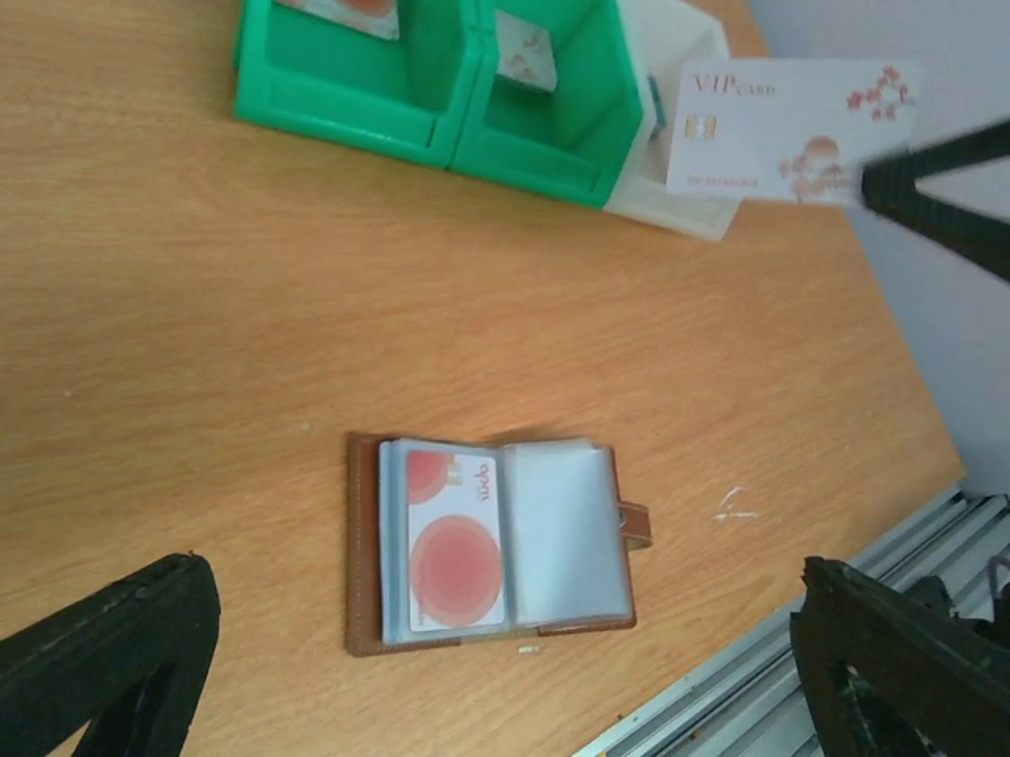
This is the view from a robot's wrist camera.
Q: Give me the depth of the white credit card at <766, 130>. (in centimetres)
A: 23.9
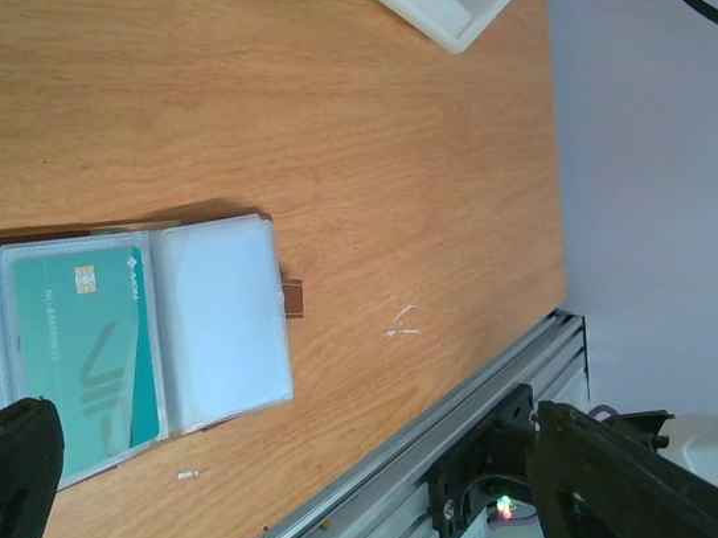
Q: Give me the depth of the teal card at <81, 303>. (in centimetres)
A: 20.4
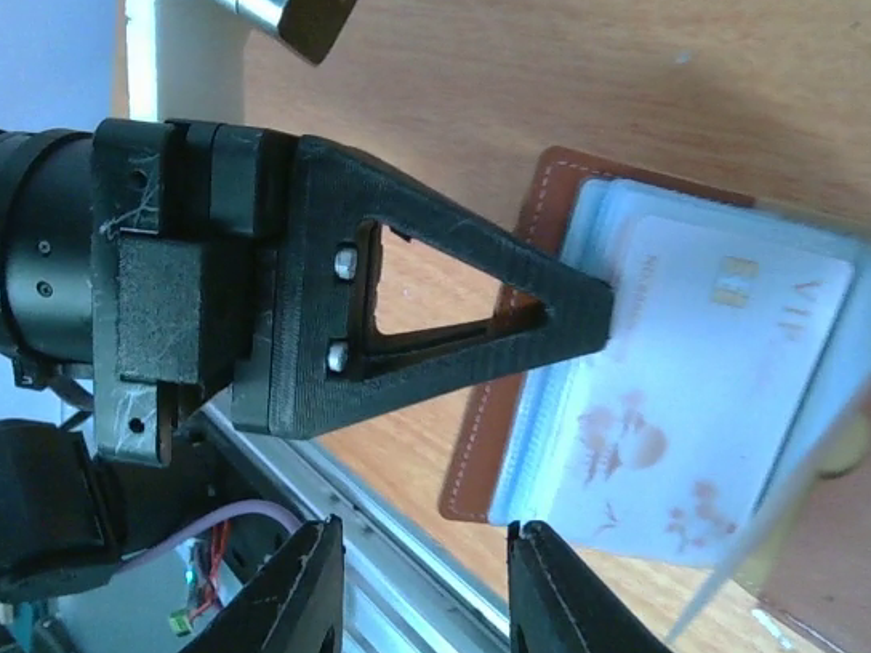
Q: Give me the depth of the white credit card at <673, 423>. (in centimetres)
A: 15.9
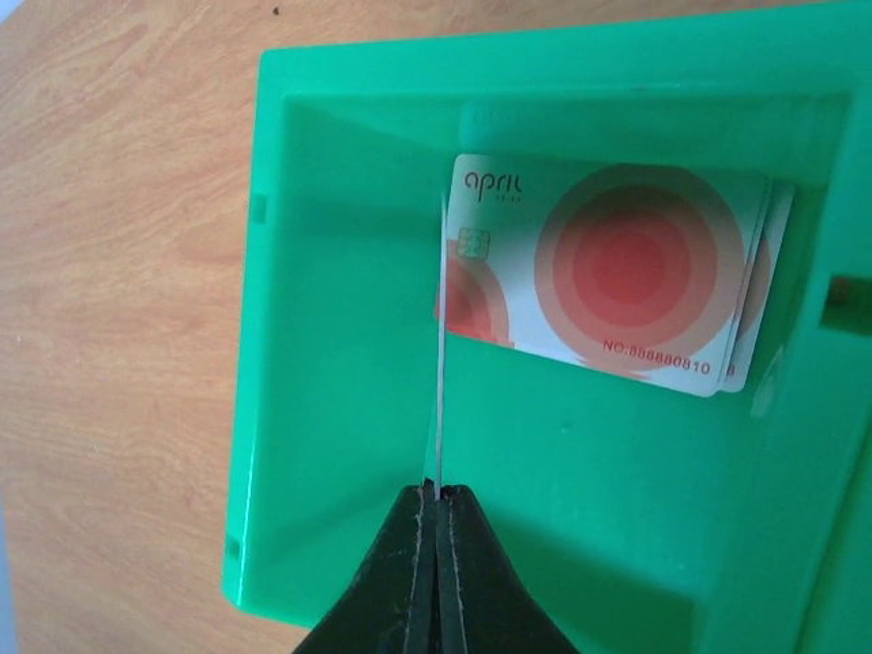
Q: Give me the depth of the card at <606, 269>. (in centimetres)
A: 14.4
